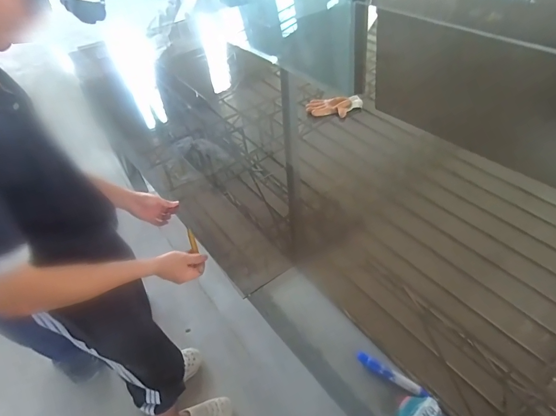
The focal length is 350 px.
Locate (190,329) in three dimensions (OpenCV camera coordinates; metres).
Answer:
(-0.391, 0.551, 1.599)

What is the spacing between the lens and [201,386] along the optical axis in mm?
1403

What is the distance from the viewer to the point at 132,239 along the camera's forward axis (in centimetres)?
193.5

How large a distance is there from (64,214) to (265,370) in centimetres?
108.2

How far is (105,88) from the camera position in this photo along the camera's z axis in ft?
7.719

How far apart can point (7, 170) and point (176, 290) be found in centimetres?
119.2

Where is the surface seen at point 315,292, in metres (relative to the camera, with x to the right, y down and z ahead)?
(0.087, 0.190, 0.784)

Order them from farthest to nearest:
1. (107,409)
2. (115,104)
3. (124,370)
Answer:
(115,104) > (107,409) > (124,370)

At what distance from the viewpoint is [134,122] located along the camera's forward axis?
255.8 centimetres

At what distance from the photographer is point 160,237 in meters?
2.009

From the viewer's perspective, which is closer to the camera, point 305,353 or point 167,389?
point 305,353

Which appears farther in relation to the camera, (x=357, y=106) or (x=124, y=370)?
(x=357, y=106)

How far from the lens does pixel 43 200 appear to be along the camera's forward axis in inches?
25.01

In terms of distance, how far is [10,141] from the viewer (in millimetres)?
589

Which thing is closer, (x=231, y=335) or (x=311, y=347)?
(x=311, y=347)

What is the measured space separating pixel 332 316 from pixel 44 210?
1.908 feet

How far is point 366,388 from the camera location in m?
0.632

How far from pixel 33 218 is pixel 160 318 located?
3.668 feet

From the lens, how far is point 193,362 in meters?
1.453

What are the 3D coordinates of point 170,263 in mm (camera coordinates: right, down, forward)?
(-244, 127, 812)

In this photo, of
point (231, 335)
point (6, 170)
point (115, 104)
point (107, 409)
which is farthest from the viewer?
point (115, 104)

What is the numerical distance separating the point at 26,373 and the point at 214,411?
0.752 metres

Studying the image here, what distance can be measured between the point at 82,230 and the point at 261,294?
15.66 inches
